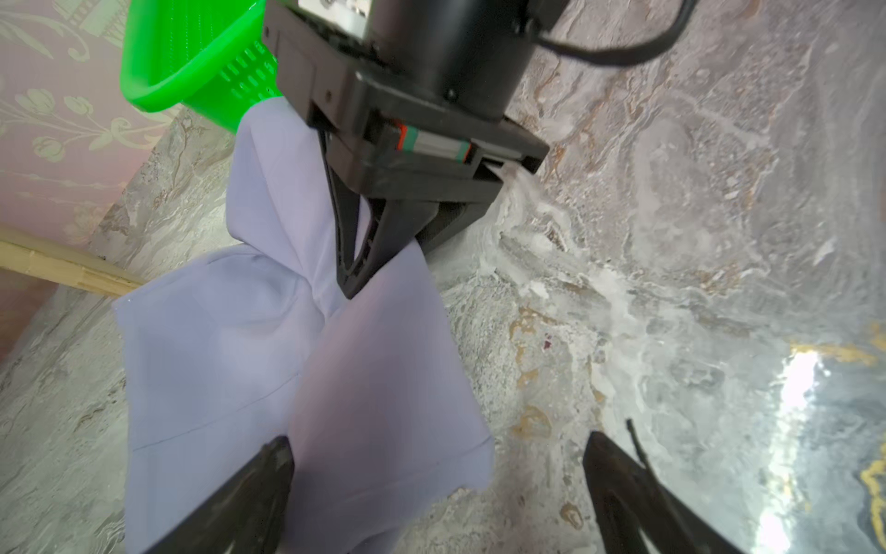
- Estimate the vertical offset, in the tool frame, from the end-effector axis to the basket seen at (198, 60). (Unit: centimeters) No need to be exact. Return JSON. Count down as positive.
- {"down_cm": -11}
- How far laterally do the gripper fingers have to travel to be aligned with the basket? (Unit: centimeters) No need to be exact. Return JSON. Count right as positive.
- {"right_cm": -14}
- How far into the scene is the basket, counting from the camera? (Unit: centimeters) No need to be exact. Return JSON.
- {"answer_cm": 19}
